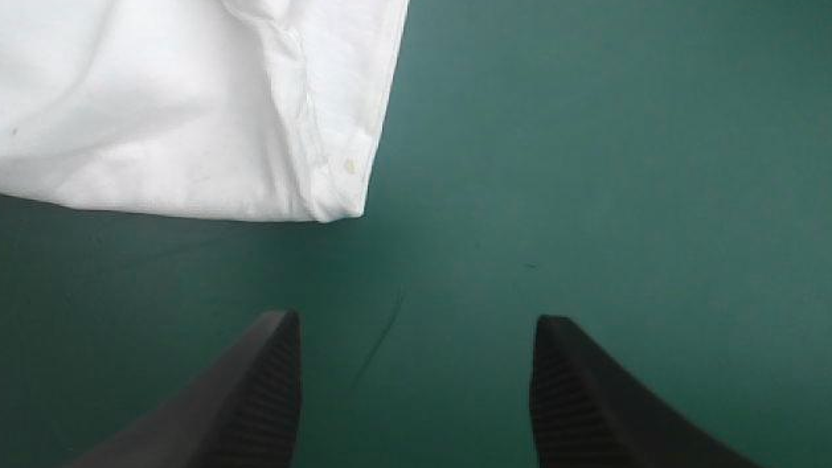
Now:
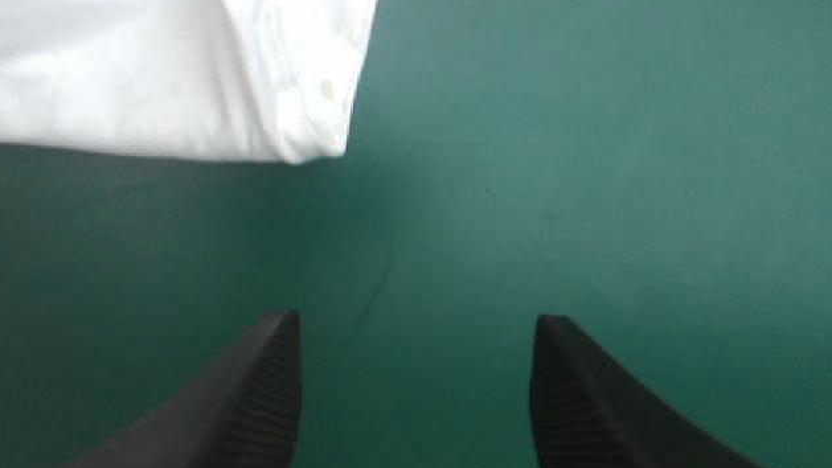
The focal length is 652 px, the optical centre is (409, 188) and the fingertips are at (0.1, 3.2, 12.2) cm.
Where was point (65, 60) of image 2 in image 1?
[151, 148]
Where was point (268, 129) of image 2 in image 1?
[304, 196]
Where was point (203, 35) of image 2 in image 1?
[256, 128]
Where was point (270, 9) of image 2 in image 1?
[308, 109]
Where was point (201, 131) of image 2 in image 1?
[252, 198]
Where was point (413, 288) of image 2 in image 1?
[416, 328]
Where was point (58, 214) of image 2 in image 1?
[137, 266]
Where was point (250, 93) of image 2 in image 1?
[291, 169]
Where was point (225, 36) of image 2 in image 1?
[274, 128]
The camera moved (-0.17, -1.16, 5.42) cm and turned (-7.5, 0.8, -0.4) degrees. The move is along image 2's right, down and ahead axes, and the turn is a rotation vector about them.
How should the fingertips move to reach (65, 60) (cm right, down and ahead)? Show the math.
Match in image 1: (151, 148)
Lens distortion: small
With the camera's turn undone = (151, 148) rotated by (7.5, -0.8, 0.4) degrees = (136, 59)
Shift in x = 136 − 65 = 71 px
Pixels from centre = 136 − 409 = -273 px
Depth = (focal length × move right − pixels from centre × move ahead) ÷ shift = (652 × (-0.17) − (-273) × 5.42) ÷ 71 = (-110.84 − (-1479.66)) ÷ 71 = 1368.82 ÷ 71 = 19.3 cm
Right of the camera = (x − centre x) × depth ÷ focal length = (65 − 409) × 19.3 ÷ 652 = -10.2 cm
Down from the camera = (y − centre y) × depth ÷ focal length = (60 − 188) × 19.3 ÷ 652 = -3.8 cm
Offset = (right, down, depth) − fingertips = (-10.2, -3.8, 19.3) − (0.1, 3.2, 12.2) = (-10.3, -7.0, 7.1) cm
Between the fingers? no
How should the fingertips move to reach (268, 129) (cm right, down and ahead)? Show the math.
Match in image 1: (304, 196)
Lens distortion: small
With the camera's turn undone = (304, 196) rotated by (7.5, -0.8, 0.4) degrees = (294, 109)
Shift in x = 294 − 268 = 26 px
Pixels from centre = 294 − 409 = -115 px
Depth = (focal length × move right − pixels from centre × move ahead) ÷ shift = (652 × (-0.17) − (-115) × 5.42) ÷ 26 = (-110.84 − (-623.3)) ÷ 26 = 512.46 ÷ 26 = 19.7 cm
Right of the camera = (x − centre x) × depth ÷ focal length = (268 − 409) × 19.7 ÷ 652 = -4.3 cm
Down from the camera = (y − centre y) × depth ÷ focal length = (129 − 188) × 19.7 ÷ 652 = -1.8 cm
Offset = (right, down, depth) − fingertips = (-4.3, -1.8, 19.7) − (0.1, 3.2, 12.2) = (-4.4, -5.0, 7.5) cm
Between the fingers? no
